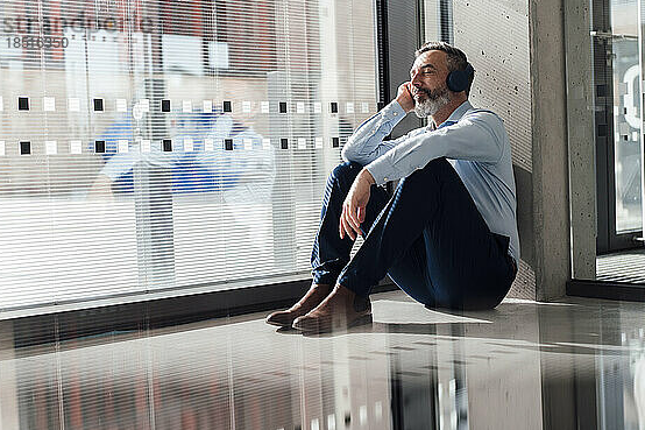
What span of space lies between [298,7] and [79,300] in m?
1.50

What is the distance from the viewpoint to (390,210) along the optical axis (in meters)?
3.11

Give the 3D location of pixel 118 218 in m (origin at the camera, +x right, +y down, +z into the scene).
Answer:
(-0.74, 0.01, 3.51)

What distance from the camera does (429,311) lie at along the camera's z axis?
3.51 metres

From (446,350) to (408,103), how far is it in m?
1.24

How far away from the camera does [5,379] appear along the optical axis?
2.58 meters

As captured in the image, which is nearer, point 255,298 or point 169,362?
point 169,362

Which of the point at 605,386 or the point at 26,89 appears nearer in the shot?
the point at 605,386

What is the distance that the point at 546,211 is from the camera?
377 centimetres

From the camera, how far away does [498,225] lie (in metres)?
3.48

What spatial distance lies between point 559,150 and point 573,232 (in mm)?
332

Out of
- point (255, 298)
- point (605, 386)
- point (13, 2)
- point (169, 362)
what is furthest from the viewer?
point (255, 298)

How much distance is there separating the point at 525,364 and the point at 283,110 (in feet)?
5.91

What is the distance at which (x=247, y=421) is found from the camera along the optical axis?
6.53ft

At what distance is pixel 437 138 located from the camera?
320 cm

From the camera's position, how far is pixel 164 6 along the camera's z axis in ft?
11.8

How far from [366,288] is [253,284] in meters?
0.90

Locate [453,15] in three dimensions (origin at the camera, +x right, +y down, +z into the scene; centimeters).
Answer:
(55, -84, 406)

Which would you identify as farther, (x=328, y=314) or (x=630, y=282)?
(x=630, y=282)

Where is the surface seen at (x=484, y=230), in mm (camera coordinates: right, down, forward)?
(555, 52, 3285)

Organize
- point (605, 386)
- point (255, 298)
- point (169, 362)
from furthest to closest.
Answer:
point (255, 298), point (169, 362), point (605, 386)

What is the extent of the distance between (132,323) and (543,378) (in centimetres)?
165

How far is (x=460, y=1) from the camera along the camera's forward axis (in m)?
4.01
